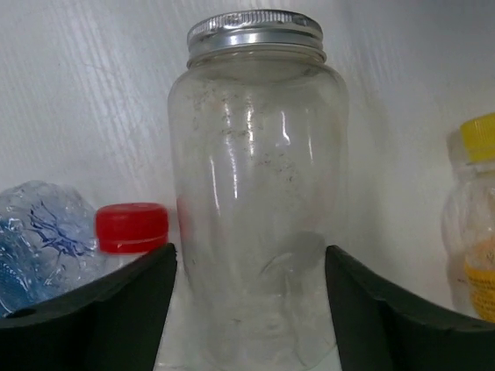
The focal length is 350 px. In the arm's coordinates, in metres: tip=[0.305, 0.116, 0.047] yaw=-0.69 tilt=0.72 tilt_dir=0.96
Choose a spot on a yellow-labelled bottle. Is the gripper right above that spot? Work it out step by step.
Yellow-labelled bottle: pixel (491, 212)
Spot straight below the gripper: (256, 233)
Gap right in the picture ≈ 0.103 m
Gap up in the picture ≈ 0.018 m
Picture right, in the arm's axes = (cos(yaw), sin(yaw)) = (cos(-0.69), sin(-0.69)) = (0.771, -0.637)
Picture up, in the arm's axes = (-sin(yaw), cos(yaw)) = (0.637, 0.771)
Move = gap right × picture right + gap up × picture up = 0.103 × (0.771, -0.637) + 0.018 × (0.637, 0.771) = (0.091, -0.052) m
New position = tip + move = (0.305, 0.116) + (0.091, -0.052) = (0.396, 0.064) m
Distance to move = √(0.091² + (-0.052)²) = 0.105 m
Lined up (within 0.02 m)? 0.105 ≥ 0.02, so no
